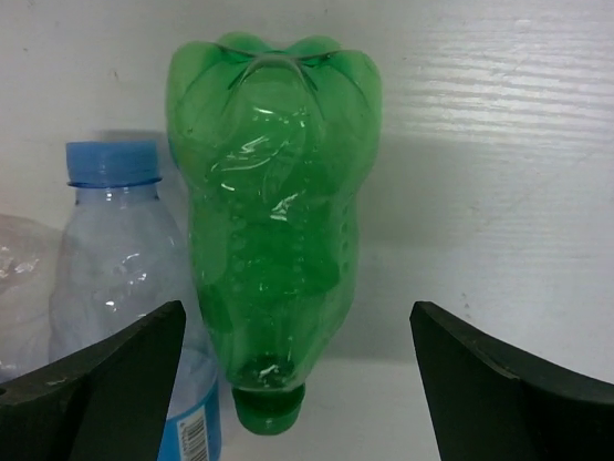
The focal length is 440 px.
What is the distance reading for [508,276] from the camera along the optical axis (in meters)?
0.181

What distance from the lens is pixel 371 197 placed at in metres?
0.178

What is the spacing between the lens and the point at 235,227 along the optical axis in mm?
131

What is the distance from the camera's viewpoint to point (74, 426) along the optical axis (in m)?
0.077

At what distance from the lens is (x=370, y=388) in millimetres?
206

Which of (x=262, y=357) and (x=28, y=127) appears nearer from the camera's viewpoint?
(x=262, y=357)

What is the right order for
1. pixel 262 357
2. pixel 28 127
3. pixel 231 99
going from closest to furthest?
pixel 231 99 < pixel 262 357 < pixel 28 127

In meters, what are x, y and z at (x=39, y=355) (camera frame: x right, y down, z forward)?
(-0.145, 0.067, 0.229)

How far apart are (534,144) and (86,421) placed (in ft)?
0.551

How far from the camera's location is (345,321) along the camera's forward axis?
196 millimetres

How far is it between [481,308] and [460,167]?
6.2 centimetres

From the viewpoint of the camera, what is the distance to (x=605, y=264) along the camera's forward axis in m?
0.175

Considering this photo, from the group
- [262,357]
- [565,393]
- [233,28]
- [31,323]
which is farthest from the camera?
[31,323]

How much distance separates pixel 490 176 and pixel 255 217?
0.098 meters

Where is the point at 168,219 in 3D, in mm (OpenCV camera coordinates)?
(-57, -4, 179)

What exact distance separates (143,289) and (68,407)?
96 mm

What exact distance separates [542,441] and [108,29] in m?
0.194

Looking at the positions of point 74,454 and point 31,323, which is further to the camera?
point 31,323

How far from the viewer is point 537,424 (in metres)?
0.068

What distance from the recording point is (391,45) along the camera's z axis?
16.1cm

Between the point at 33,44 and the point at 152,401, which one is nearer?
the point at 152,401

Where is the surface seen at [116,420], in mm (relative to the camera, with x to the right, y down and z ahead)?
(-42, 42, 94)

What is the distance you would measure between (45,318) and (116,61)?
0.446ft
